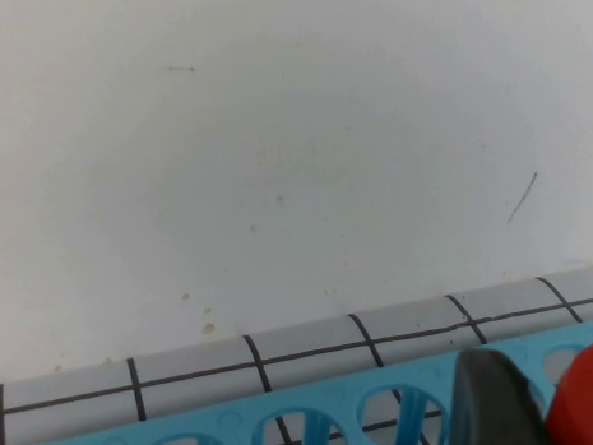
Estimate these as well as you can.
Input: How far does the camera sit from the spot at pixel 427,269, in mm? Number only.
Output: 358
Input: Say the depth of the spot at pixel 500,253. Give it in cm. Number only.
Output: 36.7
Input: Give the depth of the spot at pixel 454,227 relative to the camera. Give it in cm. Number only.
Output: 35.0
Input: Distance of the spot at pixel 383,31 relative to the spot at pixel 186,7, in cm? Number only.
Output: 7.4
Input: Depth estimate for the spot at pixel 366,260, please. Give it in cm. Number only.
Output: 34.4
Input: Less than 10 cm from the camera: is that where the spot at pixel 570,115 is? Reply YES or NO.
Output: NO
